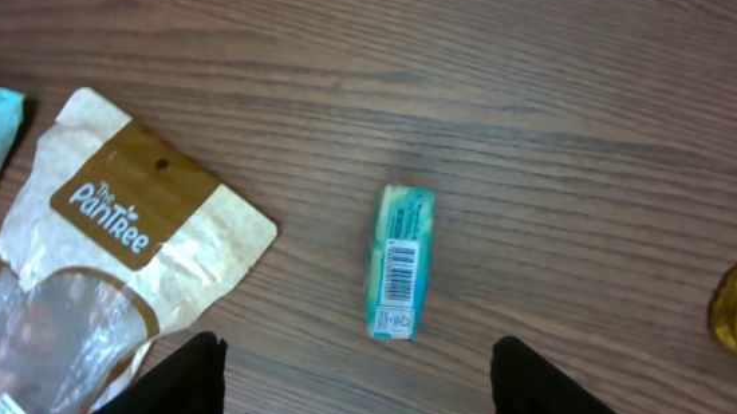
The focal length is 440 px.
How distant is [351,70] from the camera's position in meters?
0.263

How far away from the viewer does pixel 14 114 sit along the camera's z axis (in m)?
0.261

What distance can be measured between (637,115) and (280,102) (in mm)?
213

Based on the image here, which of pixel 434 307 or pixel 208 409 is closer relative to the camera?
pixel 208 409

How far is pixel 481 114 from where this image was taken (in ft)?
0.849

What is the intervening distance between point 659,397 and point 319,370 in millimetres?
203

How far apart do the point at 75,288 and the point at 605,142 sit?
0.311 meters

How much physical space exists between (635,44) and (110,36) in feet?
1.063

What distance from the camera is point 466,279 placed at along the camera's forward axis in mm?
261

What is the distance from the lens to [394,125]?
0.262m

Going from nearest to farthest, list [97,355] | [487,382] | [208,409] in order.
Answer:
1. [208,409]
2. [97,355]
3. [487,382]

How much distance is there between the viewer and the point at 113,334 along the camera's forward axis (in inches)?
9.25

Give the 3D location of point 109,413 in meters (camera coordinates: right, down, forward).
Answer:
(-0.037, 0.029, 0.062)

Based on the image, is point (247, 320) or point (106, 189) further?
point (247, 320)

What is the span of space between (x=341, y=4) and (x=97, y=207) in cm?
18.4

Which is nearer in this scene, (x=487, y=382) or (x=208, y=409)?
(x=208, y=409)

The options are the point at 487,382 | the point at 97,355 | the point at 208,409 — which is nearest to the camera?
the point at 208,409

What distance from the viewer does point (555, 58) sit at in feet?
0.837

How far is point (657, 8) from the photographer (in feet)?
0.822

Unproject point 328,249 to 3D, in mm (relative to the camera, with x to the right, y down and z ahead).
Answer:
(-24, 26, 267)

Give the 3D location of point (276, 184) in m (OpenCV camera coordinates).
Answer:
(-0.056, -0.014, 0.268)

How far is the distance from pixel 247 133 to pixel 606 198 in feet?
0.722

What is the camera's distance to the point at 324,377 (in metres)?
0.269
